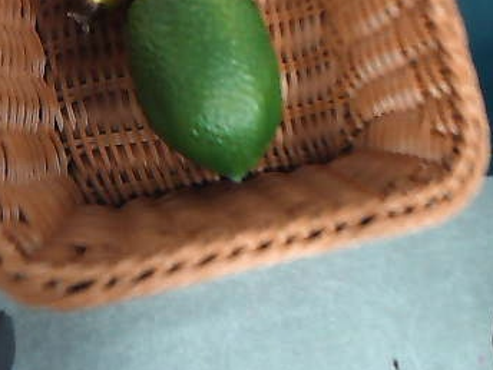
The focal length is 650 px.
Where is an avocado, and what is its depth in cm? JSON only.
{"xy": [205, 66], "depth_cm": 24.1}
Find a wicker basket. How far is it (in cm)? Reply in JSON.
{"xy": [219, 241], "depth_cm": 22.8}
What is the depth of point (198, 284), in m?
0.285
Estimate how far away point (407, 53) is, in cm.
27.1
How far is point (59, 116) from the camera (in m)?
0.277
